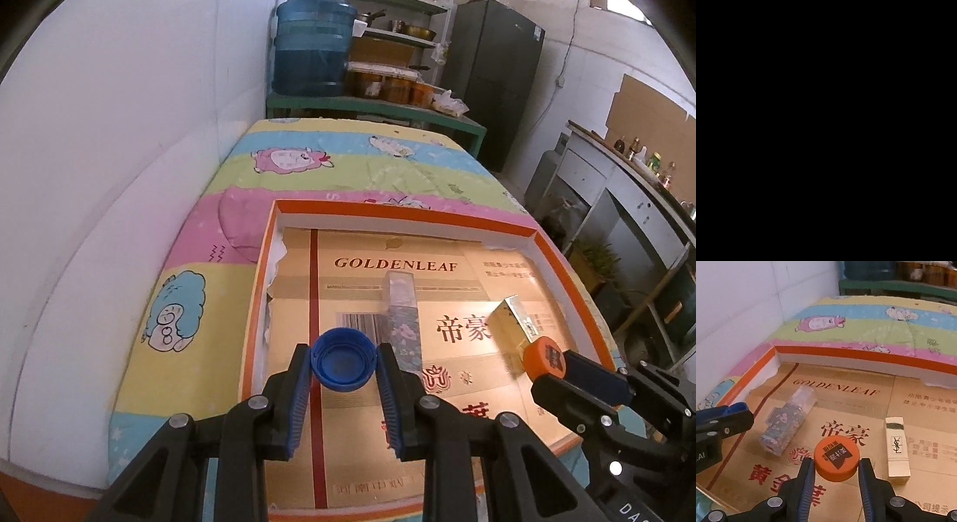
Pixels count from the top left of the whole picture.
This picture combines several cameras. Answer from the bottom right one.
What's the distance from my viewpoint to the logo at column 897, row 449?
6.3 inches
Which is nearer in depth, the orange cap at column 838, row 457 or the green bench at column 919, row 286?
the orange cap
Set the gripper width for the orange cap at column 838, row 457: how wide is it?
1.1 inches
